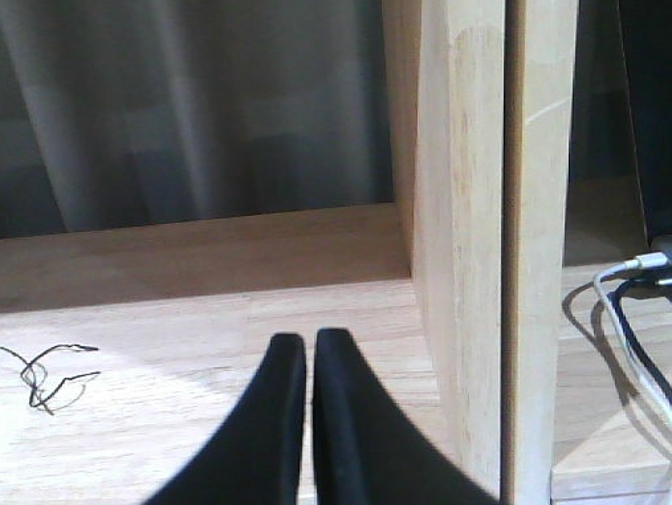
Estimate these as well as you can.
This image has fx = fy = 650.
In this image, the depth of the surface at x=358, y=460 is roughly 3.0 inches.
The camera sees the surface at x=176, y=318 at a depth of 17.4 inches.
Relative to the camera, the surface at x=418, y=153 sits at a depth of 13.3 inches.
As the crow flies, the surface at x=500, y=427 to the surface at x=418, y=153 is 5.4 inches.
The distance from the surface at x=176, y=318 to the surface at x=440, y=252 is 8.6 inches.
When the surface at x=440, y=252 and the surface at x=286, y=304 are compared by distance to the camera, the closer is the surface at x=440, y=252.
